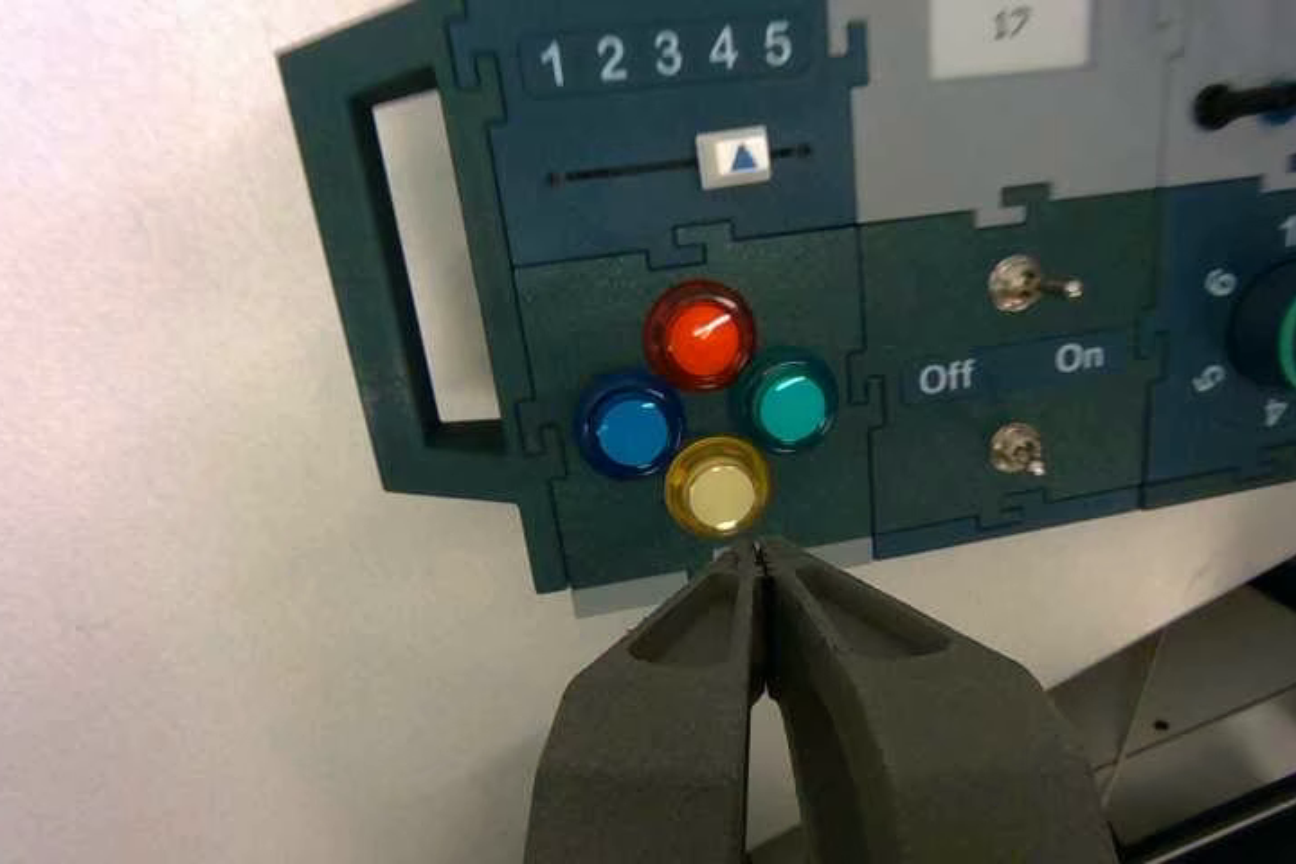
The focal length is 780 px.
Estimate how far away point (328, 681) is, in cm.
32.6
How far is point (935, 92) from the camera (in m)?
0.218
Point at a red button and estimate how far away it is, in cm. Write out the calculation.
Pixel: (699, 335)
Edges: (643, 335), (755, 335)
Size in the image = 755 - 643 = 112 px
True size ≈ 3.2 cm
Depth = focal length · true size / size in the image = 780 · 3.2 / 112 = 22.3 cm
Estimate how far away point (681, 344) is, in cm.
21.7
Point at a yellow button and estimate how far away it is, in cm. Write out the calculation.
Pixel: (717, 488)
Edges: (665, 487), (769, 487)
Size in the image = 769 - 665 = 104 px
True size ≈ 3.2 cm
Depth = focal length · true size / size in the image = 780 · 3.2 / 104 = 24.0 cm
